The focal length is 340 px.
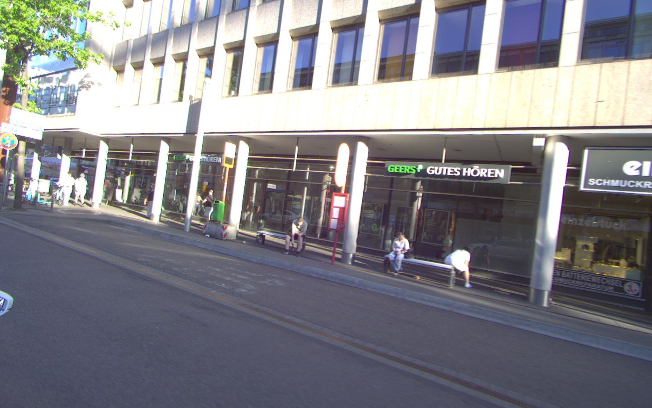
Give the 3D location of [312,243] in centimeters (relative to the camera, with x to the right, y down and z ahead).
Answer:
(-65, 130, 1481)

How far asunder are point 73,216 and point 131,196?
1093cm

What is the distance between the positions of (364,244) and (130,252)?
9752mm

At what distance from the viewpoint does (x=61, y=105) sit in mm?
20324

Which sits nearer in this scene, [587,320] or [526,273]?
[587,320]

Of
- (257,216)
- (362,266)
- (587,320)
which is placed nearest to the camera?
(587,320)

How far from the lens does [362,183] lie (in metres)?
10.3

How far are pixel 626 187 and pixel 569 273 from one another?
381 centimetres

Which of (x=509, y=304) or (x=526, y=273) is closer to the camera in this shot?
(x=509, y=304)

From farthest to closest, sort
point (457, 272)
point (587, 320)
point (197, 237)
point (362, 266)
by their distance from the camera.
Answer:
point (197, 237) → point (362, 266) → point (457, 272) → point (587, 320)

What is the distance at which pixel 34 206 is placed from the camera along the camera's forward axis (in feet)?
53.1

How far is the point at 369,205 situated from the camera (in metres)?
13.8

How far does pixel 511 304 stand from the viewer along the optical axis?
7.55 metres

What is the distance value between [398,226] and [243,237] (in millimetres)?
6468

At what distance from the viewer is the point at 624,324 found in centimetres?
704

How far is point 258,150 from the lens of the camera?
15514 mm

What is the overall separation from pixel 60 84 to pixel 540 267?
81.9ft

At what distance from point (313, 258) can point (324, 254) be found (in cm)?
146

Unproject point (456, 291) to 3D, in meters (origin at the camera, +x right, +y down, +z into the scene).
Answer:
(3.17, 1.85, 8.23)

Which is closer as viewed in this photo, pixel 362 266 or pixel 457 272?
pixel 457 272

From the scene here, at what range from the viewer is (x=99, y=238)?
9.89m

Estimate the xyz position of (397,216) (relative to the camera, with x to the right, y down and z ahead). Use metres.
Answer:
(2.75, 0.14, 13.17)

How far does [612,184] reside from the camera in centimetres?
725
